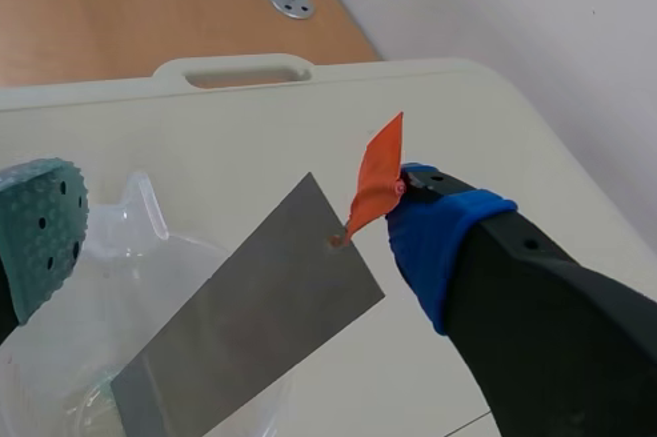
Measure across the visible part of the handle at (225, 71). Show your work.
True size: about 12.4 cm
Edges: (152, 75), (312, 68)
Size in pixels = sqrt((312 - 152)^2 + (75 - 68)^2) = 160 px
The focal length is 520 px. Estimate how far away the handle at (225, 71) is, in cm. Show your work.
Depth = focal length * true size / size in pixels = 520 * 12.4 / 160 = 40.3 cm
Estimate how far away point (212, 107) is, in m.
0.353
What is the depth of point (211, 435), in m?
0.239
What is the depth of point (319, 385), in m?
0.269
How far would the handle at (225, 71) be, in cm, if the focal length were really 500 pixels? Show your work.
Depth = focal length * true size / size in pixels = 500 * 12.4 / 160 = 38.8 cm
